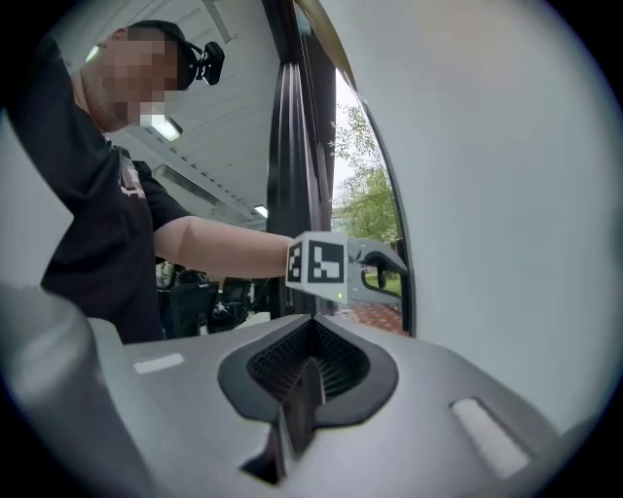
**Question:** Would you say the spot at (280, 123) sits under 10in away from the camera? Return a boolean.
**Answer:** false

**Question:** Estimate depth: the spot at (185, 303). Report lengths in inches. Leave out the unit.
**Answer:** 32.8

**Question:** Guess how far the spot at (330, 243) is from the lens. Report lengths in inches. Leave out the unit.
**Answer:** 6.6

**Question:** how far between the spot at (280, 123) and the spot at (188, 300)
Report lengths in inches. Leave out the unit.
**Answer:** 49.7

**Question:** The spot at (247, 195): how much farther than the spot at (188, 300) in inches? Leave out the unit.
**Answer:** 91.6

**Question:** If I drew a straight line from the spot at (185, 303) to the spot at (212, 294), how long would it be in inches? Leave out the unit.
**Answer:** 12.2

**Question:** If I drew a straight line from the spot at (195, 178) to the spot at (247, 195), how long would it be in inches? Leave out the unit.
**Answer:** 50.1

